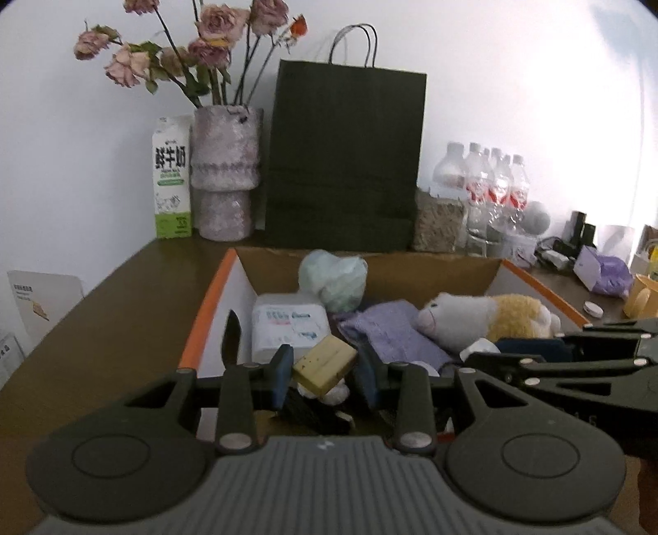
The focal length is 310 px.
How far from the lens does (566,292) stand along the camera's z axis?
0.449 m

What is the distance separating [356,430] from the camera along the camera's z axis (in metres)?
0.187

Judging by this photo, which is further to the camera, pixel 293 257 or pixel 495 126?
pixel 495 126

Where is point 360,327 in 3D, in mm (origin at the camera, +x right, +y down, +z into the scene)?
(23, 36, 210)

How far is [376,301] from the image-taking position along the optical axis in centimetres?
34.7

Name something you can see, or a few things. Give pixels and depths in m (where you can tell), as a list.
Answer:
- tall black paper bag (343,161): 0.484 m
- dark brown wooden tabletop (136,312): 0.308 m
- white-and-green milk carton (172,176): 0.493 m
- orange-rimmed cardboard box (214,296): 0.218 m
- small white cap (592,309)
- tan rectangular block (324,364): 0.147 m

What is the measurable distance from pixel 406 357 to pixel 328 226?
0.351m

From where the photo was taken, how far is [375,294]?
347 mm

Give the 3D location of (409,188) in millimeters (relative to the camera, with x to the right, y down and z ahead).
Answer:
(143, -149, 501)

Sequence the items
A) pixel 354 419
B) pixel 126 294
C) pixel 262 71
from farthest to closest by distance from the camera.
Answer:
pixel 262 71, pixel 126 294, pixel 354 419

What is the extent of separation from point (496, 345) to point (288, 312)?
0.164 m

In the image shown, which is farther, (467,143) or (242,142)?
(467,143)

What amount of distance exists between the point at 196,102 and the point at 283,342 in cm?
44.7

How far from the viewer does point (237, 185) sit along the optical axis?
1.611 feet

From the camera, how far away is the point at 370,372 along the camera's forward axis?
0.110 meters

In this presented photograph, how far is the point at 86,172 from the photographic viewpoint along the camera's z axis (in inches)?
21.71

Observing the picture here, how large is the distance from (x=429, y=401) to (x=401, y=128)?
0.484m

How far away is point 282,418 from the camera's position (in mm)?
196
